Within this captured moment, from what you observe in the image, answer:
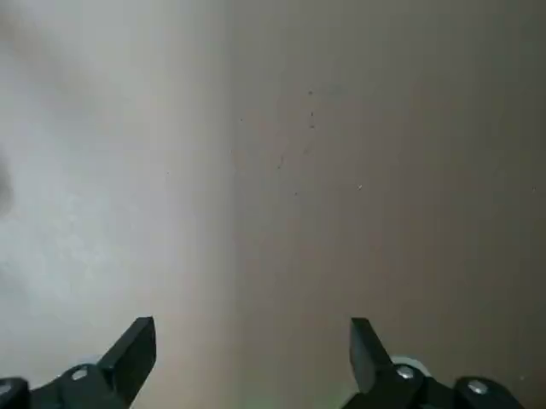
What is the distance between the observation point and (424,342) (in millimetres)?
632

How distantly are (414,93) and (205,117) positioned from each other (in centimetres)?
35.0

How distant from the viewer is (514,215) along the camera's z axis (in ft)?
1.920

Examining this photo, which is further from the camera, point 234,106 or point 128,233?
point 128,233

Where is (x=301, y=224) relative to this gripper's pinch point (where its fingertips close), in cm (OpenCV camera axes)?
(5.7, -2.2, 43.1)

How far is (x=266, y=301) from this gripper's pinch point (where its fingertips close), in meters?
0.475

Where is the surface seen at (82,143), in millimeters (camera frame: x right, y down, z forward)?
(-326, -106, 557)

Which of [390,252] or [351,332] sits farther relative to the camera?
[390,252]

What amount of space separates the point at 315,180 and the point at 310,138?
72 millimetres

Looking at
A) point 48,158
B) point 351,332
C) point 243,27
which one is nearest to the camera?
point 351,332

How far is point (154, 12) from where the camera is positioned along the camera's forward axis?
1.703ft

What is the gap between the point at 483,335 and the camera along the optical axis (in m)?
0.630

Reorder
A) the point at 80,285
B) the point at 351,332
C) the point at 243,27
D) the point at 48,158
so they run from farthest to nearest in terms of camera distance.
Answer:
the point at 80,285 > the point at 48,158 > the point at 243,27 > the point at 351,332

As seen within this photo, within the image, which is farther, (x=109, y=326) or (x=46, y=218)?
(x=109, y=326)

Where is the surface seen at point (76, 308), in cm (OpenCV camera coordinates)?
(-37.0, 19.3, 61.4)

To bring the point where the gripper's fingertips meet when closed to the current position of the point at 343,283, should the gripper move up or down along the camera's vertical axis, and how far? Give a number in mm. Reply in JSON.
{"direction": "down", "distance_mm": 88}

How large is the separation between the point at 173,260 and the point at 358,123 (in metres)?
0.404

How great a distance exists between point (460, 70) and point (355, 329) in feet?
1.837

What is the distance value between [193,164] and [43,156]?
25.8cm

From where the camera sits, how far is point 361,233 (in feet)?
1.936

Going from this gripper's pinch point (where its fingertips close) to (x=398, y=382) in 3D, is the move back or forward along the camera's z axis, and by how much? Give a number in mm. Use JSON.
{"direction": "back", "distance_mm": 64}

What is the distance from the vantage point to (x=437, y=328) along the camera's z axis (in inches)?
24.67

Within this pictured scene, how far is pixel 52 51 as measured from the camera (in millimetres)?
529

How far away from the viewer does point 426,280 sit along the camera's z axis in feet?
1.995

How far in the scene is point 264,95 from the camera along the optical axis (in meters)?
0.545

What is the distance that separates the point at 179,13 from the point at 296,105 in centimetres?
23.4

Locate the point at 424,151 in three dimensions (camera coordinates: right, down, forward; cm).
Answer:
(25.7, -9.4, 56.4)
